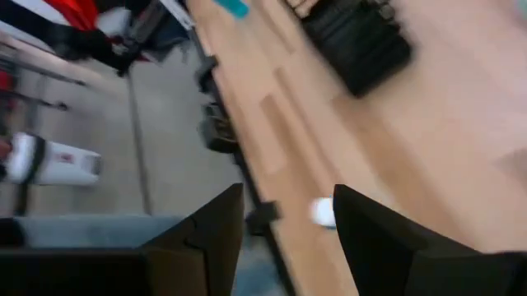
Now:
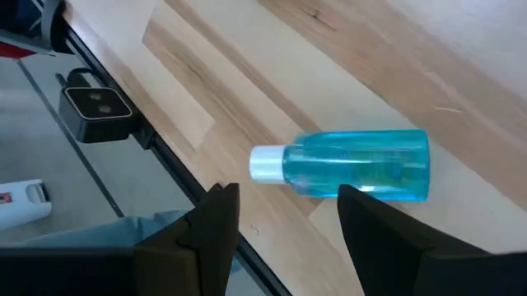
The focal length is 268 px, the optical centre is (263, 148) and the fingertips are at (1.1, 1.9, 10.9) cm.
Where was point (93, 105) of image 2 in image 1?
[220, 130]
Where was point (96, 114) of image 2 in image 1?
[220, 135]
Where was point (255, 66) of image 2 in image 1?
[322, 144]
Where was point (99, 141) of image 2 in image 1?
[213, 150]
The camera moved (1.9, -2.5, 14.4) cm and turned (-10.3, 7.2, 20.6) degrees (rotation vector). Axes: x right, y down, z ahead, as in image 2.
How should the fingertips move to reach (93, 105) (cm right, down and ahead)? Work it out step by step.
Same point in image 1: (220, 130)
Lens distortion: small
Without the rotation = (220, 130) rotated by (10.3, -7.2, -20.6) degrees = (171, 104)
Parallax in x = 171 - 93 = 78 px
Pixels from centre = 171 - 263 = -92 px
Depth = (focal length × move right - pixels from centre × move ahead) / parallax = (268 × 1.9 - (-92) × 14.4) / 78 = (509.2 - (-1324.8)) / 78 = 1834 / 78 = 23.5 cm
Right of the camera ≈ -15.1 cm
Down from the camera ≈ -3.8 cm
From the fingertips = (right, down, depth) - fingertips = (-15.1, -3.8, 23.5) - (1.1, 1.9, 10.9) = (-16.2, -5.7, 12.6) cm
If I closed now, would that point be between the fingertips? no
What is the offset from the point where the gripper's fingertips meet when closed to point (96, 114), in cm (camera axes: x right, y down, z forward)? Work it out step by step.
Same point in image 1: (220, 135)
Lens distortion: small
Without the rotation = (220, 135) rotated by (10.3, -7.2, -20.6) degrees = (173, 109)
Parallax in x = 173 - 96 = 77 px
Pixels from centre = 173 - 263 = -90 px
Depth = (focal length × move right - pixels from centre × move ahead) / parallax = (268 × 1.9 - (-90) × 14.4) / 77 = (509.2 - (-1296)) / 77 = 1805.2 / 77 = 23.4 cm
Right of the camera ≈ -14.7 cm
Down from the camera ≈ -3.0 cm
From the fingertips = (right, down, depth) - fingertips = (-14.7, -3.0, 23.4) - (1.1, 1.9, 10.9) = (-15.8, -4.9, 12.5) cm
If I closed now, would that point be between the fingertips? no
